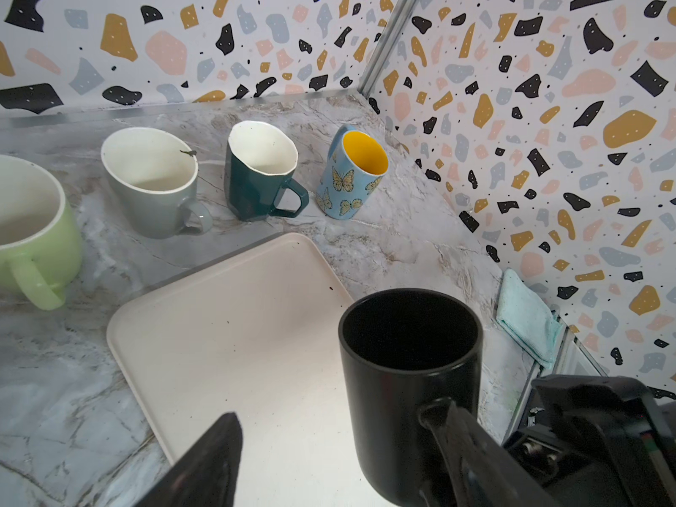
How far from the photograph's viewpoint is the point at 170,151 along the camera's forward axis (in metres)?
0.32

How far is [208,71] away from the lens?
1.633ft

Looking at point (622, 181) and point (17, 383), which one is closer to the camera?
point (17, 383)

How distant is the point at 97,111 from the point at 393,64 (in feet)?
2.08

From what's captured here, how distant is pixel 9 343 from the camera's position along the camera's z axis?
26.2 cm

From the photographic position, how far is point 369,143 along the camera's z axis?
46.7cm

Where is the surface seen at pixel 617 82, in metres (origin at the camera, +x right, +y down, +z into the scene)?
(0.498, -0.285, 0.502)

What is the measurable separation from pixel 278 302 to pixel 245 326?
5.3 cm

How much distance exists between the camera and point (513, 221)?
2.235ft

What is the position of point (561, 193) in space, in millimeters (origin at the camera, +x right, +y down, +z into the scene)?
(483, -120, 604)

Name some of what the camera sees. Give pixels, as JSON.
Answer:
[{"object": "black mug", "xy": [411, 377]}]

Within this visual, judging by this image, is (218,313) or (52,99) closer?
(218,313)

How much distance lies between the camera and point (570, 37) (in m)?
0.52

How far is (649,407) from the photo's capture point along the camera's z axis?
112mm

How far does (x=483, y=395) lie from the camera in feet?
1.53

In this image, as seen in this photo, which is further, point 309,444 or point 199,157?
point 199,157

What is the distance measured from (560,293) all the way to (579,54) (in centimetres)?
46.8

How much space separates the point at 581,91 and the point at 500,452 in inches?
27.96
